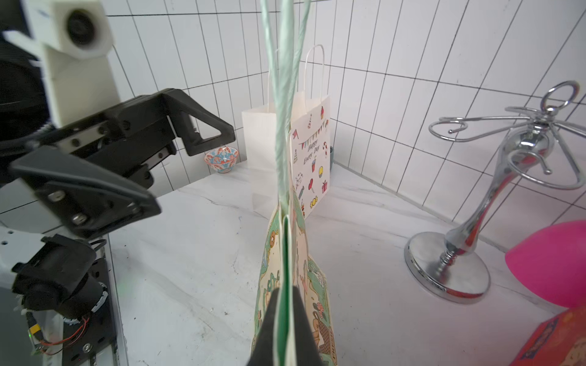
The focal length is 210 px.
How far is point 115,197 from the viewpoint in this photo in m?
0.119

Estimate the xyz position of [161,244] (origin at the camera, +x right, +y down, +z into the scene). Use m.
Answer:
(-0.269, 0.126, 0.448)

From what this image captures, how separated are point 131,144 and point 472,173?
0.624m

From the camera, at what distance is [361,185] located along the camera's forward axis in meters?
0.556

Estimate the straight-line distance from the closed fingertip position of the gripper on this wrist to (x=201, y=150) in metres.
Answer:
0.155

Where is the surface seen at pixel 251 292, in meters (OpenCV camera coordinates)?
(-0.060, 0.182, 0.366)

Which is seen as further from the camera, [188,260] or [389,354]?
[188,260]

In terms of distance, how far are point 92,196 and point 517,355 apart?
1.682 feet

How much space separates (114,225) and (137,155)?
0.056 meters

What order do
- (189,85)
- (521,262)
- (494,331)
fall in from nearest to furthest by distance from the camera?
(494,331) → (521,262) → (189,85)

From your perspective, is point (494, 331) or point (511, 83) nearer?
point (494, 331)

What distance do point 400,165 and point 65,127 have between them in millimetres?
650

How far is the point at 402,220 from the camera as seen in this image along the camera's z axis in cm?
46.1

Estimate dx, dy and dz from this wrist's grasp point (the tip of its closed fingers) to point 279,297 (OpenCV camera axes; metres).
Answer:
(-0.003, -0.010, -0.017)

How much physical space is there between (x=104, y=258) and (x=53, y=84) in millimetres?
431

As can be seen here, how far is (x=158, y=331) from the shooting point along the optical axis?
0.328 meters

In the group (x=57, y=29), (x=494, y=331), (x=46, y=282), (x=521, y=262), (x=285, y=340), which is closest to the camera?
(x=285, y=340)

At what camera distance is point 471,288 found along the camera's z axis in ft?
1.147

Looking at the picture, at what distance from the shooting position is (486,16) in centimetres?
36.9

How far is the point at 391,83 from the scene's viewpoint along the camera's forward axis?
53.3 centimetres

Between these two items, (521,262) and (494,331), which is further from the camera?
(521,262)

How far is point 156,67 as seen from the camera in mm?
560

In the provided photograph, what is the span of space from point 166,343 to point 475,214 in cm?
51.7

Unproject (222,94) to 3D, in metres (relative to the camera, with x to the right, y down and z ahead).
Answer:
(-0.207, -0.272, 0.677)

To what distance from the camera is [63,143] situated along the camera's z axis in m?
0.128

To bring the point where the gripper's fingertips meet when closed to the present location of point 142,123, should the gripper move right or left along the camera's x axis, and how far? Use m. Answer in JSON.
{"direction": "left", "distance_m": 0.114}

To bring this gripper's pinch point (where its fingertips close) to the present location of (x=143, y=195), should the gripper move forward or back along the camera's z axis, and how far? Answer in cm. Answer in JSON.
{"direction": "forward", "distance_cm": 2.4}
